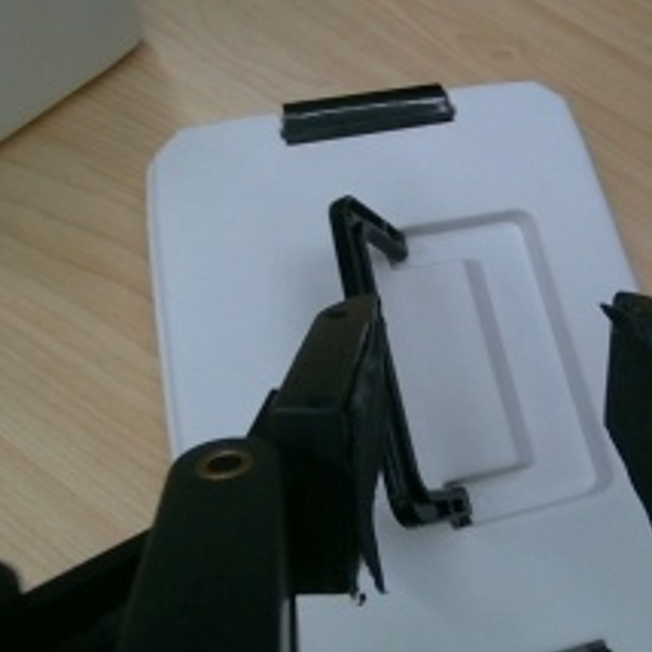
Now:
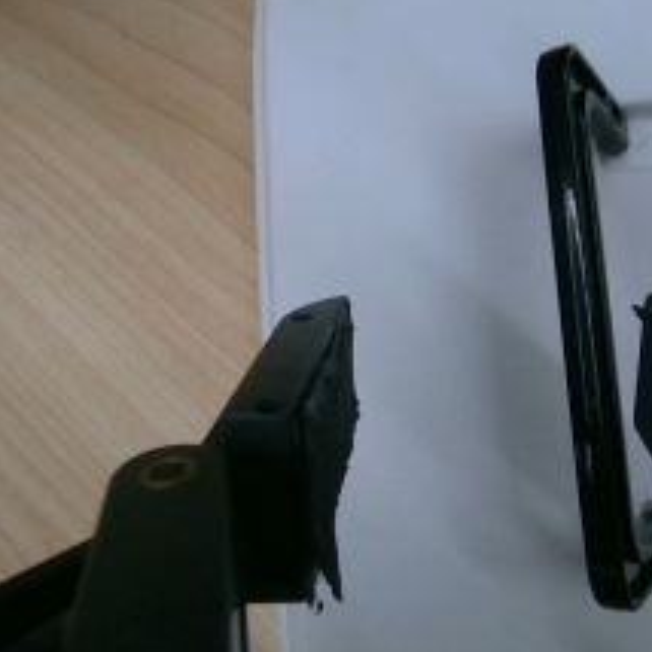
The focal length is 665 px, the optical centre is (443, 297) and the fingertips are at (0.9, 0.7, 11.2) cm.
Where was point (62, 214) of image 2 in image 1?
[0, 348]
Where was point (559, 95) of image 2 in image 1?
[347, 224]
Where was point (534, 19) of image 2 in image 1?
[335, 182]
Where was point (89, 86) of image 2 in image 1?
[20, 253]
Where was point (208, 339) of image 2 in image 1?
[123, 426]
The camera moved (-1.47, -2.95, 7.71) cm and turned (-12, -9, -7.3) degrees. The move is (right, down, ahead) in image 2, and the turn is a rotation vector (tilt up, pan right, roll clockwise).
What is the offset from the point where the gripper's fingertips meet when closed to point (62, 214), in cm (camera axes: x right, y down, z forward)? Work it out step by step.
In image 1: (0, 348)
Lens distortion: small
With the camera's turn undone = (0, 348) rotated by (12, 9, 7.3) degrees = (139, 163)
Shift in x = 139 − 62 = 77 px
Pixels from centre = 139 − 443 = -304 px
Depth = (focal length × move right − pixels from centre × move ahead) / shift = (665 × (-1.47) − (-304) × 7.71) / 77 = (-977.55 − (-2343.84)) / 77 = 1366.29 / 77 = 17.7 cm
Right of the camera = (x − centre x) × depth / focal length = (62 − 443) × 17.7 / 665 = -10.1 cm
Down from the camera = (y − centre y) × depth / focal length = (214 − 297) × 17.7 / 665 = -2.2 cm
From the fingertips = (right, down, depth) − fingertips = (-10.1, -2.2, 17.7) − (0.9, 0.7, 11.2) = (-11.0, -2.9, 6.5) cm
Between the fingers? no
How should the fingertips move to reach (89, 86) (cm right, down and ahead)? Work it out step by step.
In image 1: (20, 253)
Lens distortion: small
With the camera's turn undone = (20, 253) rotated by (12, 9, 7.3) degrees = (157, 73)
Shift in x = 157 − 89 = 68 px
Pixels from centre = 157 − 443 = -286 px
Depth = (focal length × move right − pixels from centre × move ahead) / shift = (665 × (-1.47) − (-286) × 7.71) / 68 = (-977.55 − (-2205.06)) / 68 = 1227.51 / 68 = 18.1 cm
Right of the camera = (x − centre x) × depth / focal length = (89 − 443) × 18.1 / 665 = -9.6 cm
Down from the camera = (y − centre y) × depth / focal length = (86 − 297) × 18.1 / 665 = -5.7 cm
From the fingertips = (right, down, depth) − fingertips = (-9.6, -5.7, 18.1) − (0.9, 0.7, 11.2) = (-10.5, -6.4, 6.9) cm
Between the fingers? no
